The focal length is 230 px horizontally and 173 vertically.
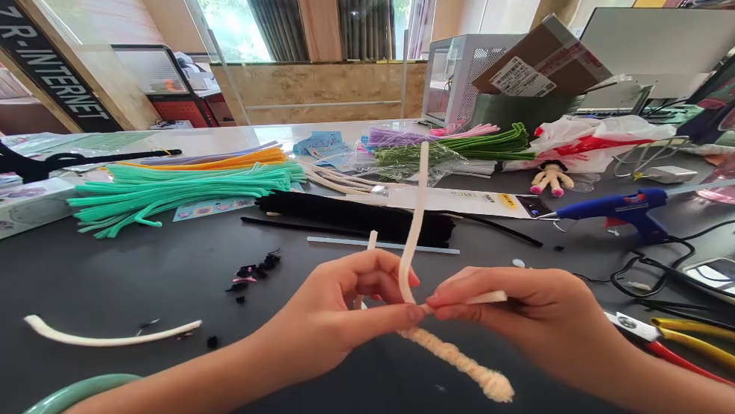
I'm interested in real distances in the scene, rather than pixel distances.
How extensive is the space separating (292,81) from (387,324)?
2645 mm

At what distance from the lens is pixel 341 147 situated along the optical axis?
28.03 inches

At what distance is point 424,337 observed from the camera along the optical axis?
0.139 metres

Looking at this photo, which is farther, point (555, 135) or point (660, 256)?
point (555, 135)

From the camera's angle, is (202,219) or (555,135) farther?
(555,135)

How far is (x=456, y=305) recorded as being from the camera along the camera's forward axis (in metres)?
0.139

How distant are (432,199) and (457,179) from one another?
135 millimetres

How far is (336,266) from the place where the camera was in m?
0.156

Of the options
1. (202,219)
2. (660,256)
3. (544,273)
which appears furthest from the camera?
(202,219)

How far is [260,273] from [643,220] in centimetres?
48.4

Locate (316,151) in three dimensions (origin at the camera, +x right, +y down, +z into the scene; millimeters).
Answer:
(-144, -208, 671)

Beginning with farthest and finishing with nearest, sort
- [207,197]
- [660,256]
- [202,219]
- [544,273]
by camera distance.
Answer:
[207,197] → [202,219] → [660,256] → [544,273]

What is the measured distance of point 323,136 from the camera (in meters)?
0.712

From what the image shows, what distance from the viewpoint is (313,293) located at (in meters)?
0.143

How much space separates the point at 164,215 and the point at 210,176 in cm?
11.5

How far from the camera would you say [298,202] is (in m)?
0.402

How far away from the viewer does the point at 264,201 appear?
415mm

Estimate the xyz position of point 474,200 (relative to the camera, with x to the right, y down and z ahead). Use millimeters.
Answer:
(178, -13, 386)

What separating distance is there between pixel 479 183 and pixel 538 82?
0.361 meters

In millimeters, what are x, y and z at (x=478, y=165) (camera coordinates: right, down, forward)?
(227, -112, 474)

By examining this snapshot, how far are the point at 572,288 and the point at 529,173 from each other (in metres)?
0.490

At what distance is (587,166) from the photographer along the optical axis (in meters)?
0.456
